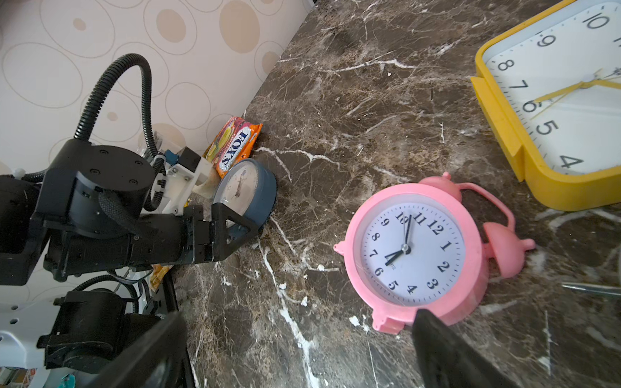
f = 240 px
### Check which of the spot at (377, 322) and the spot at (50, 115) is farther from the camera. Tell me briefly.
the spot at (50, 115)

### 700 millimeters: is the spot at (449, 71) farther than that from the camera? Answer yes or no.
no

### Is the spot at (473, 354) nearer to the camera than the spot at (369, 16), or the other way round? Answer in a sentence.
That's the spot at (473, 354).

### Could you work out the distance between the spot at (473, 354) and the spot at (369, 16)? I need it in millimeters. Tell me briefly.
About 496 millimeters apart.

### Work out how far the spot at (534, 207) is from the camera's viewpoint. I need it in millimeters. Tell me briefly.
193 millimeters from the camera.

